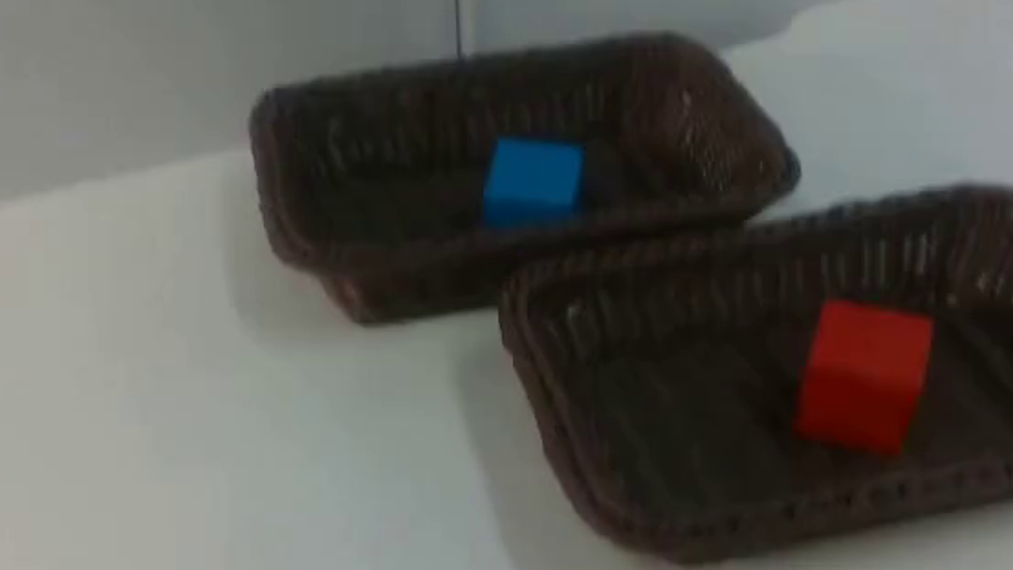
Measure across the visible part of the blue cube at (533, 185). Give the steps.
Actual size ≈ 5.0 cm
Endpoints: (487, 181), (579, 190)
Size in pixels = √((579 - 487)² + (190 - 181)²) = 92 px
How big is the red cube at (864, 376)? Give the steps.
Actual size ≈ 6.6 cm
Endpoints: (850, 446), (878, 308)
Size in pixels = √((878 - 850)² + (446 - 308)²) = 141 px
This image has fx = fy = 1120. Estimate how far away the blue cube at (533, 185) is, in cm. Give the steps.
Distance from the camera = focal length · actual size / size in pixels = 1120 · 5.0 / 92 = 60.9 cm
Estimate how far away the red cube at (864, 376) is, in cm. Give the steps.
Distance from the camera = focal length · actual size / size in pixels = 1120 · 6.6 / 141 = 52.4 cm
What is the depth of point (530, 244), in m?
0.583
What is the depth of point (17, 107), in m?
0.697
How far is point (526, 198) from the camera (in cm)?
60.5
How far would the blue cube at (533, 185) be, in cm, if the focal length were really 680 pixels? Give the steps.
Distance from the camera = focal length · actual size / size in pixels = 680 · 5.0 / 92 = 37.0 cm
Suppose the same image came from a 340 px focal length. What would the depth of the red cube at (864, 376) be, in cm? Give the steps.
Distance from the camera = focal length · actual size / size in pixels = 340 · 6.6 / 141 = 15.9 cm
